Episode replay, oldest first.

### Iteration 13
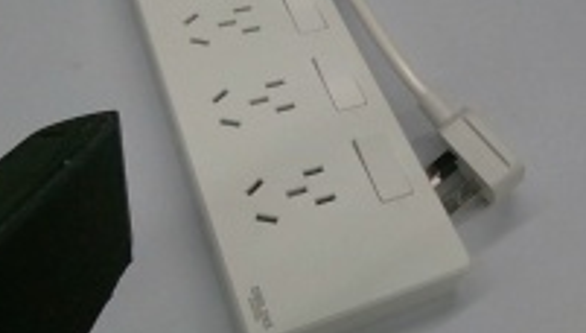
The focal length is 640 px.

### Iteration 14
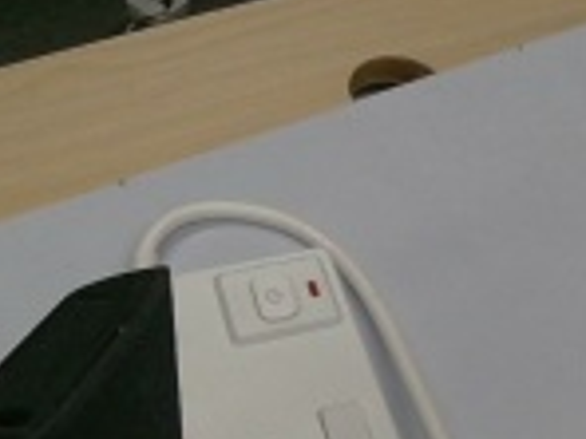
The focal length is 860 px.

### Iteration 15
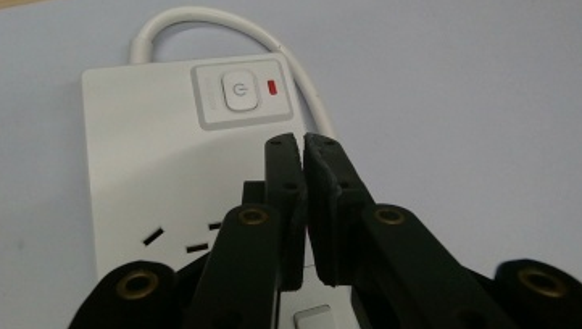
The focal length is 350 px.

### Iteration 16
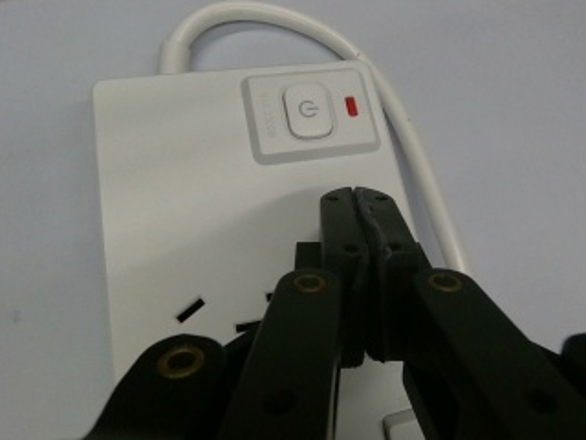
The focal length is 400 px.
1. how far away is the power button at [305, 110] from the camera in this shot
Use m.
0.118 meters
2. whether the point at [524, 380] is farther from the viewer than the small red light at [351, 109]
no
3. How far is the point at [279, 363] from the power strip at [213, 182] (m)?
0.068 meters
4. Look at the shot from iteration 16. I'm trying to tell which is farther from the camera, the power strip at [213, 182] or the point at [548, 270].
the point at [548, 270]
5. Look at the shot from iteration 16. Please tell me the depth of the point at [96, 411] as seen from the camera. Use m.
0.117 meters
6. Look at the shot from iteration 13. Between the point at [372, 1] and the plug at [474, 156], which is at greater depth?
the point at [372, 1]
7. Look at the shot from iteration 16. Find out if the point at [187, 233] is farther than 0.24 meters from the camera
no
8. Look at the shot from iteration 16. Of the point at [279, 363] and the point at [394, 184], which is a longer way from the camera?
the point at [394, 184]
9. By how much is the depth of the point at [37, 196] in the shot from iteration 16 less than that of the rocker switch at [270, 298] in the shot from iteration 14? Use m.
0.160 meters
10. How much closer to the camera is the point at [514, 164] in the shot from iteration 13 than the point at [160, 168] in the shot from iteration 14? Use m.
0.121 meters
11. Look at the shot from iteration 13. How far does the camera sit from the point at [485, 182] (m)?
0.239 meters
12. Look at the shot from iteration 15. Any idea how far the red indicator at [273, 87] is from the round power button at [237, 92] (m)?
0.015 meters
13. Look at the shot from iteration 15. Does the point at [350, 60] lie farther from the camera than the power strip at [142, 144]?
yes
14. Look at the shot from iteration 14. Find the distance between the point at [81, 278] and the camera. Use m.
0.325 meters
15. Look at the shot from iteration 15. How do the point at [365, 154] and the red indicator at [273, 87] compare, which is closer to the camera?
the red indicator at [273, 87]
